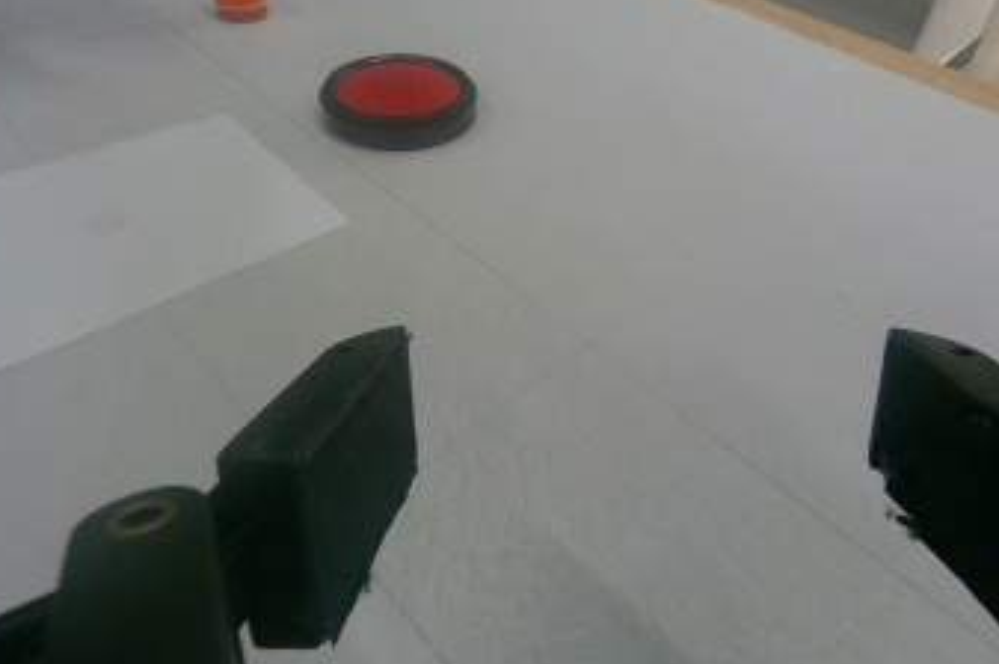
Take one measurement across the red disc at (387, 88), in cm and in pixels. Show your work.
True size ≈ 5.5 cm
Edges: (336, 88), (460, 88)
Size in pixels = 460 - 336 = 124 px
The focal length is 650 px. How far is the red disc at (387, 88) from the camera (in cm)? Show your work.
Distance from the camera = focal length · true size / size in pixels = 650 · 5.5 / 124 = 28.8 cm
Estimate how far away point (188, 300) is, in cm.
20.6
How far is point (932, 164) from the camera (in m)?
0.31
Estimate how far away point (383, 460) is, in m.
0.08
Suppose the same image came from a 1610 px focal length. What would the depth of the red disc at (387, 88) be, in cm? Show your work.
Distance from the camera = focal length · true size / size in pixels = 1610 · 5.5 / 124 = 71.4 cm
